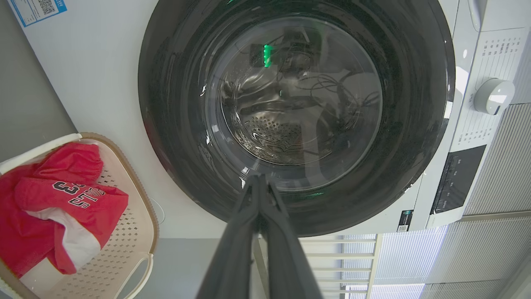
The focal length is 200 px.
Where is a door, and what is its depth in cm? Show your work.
Location: (166, 125)
Endpoints: (143, 118), (448, 118)
Size in pixels = 448 - 143 = 305 px
Physical size ~ 44.9 cm
Distance = focal length * physical size / size in pixels = 200 * 44.9 / 305 = 29.4 cm
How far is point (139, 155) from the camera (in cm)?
40.0
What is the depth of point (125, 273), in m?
0.369
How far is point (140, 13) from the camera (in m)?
0.281
